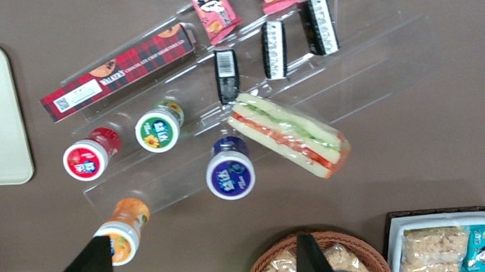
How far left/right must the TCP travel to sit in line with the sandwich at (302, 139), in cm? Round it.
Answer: right 9
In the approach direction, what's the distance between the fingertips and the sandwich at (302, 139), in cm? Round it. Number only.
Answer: 19
